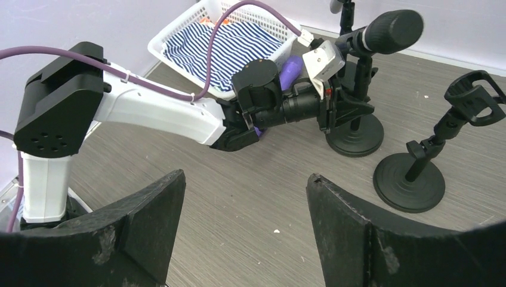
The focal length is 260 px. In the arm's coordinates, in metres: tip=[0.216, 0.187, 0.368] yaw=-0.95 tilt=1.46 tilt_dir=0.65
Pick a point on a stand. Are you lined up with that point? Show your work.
Stand: at (408, 179)
Spot straight below the gripper: (294, 268)
Gap right in the picture ≈ 0.210 m
Gap up in the picture ≈ 0.128 m
Picture right, in the arm's axes = (cos(yaw), sin(yaw)) = (cos(-0.95), sin(-0.95)) = (0.582, -0.813)
Picture up, in the arm's axes = (-sin(yaw), cos(yaw)) = (0.813, 0.582)
Move = gap right * picture right + gap up * picture up = 0.210 * (0.582, -0.813) + 0.128 * (0.813, 0.582) = (0.226, -0.096) m
Target = tip + move = (0.216, 0.187) + (0.226, -0.096) = (0.442, 0.091) m
Distance to move = sqrt(0.226^2 + (-0.096)^2) = 0.246 m
Lined up (within 0.02 m)? 0.246 >= 0.02, so no
